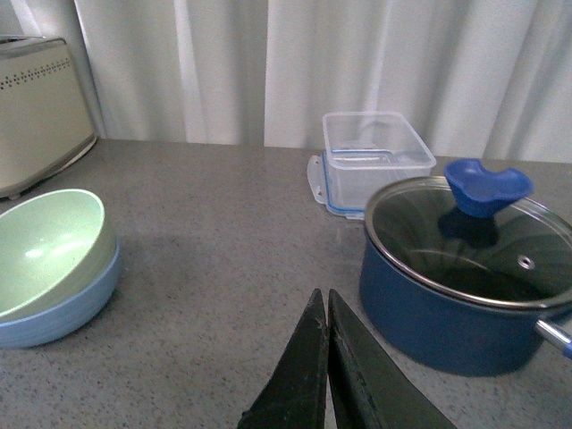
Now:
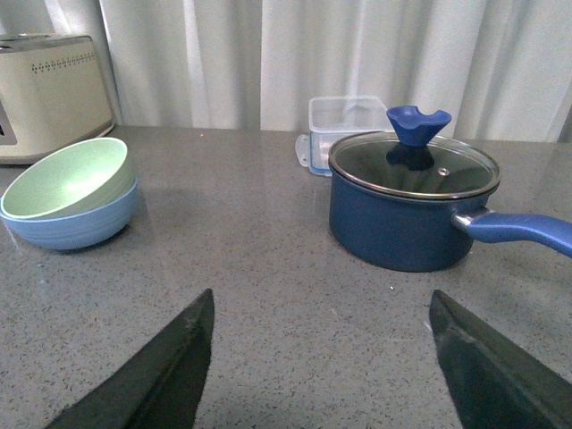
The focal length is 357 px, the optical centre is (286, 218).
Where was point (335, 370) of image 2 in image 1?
out of view
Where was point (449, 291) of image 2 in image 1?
[525, 412]
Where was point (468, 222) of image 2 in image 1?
[564, 340]
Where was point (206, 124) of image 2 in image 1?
[201, 138]
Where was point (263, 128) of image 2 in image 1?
[267, 143]
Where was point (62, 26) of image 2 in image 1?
[30, 25]
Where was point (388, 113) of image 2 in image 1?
[444, 170]
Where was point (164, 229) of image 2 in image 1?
[154, 303]
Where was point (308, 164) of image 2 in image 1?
[325, 199]
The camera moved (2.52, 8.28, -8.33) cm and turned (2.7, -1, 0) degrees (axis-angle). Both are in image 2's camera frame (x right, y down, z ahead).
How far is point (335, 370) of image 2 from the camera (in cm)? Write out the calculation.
Same point in image 1: out of view, so can't triangulate
Estimated depth ≈ 25.5 cm
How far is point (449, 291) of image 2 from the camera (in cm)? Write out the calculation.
Same point in image 1: (525, 412)
Lens distortion: small
Without the rotation = (525, 412) rotated by (-2.7, 1, 0) degrees = (541, 437)
Shift in y = 437 - 291 = 146 px
Pixels from centre = 437 - 218 = 219 px
Depth = (focal length * move down - pixels from centre * move ahead) / shift = (357 * 8.28 - 219 * (-8.33)) / 146 = (2955.96 - (-1824.27)) / 146 = 4780.23 / 146 = 32.7 cm
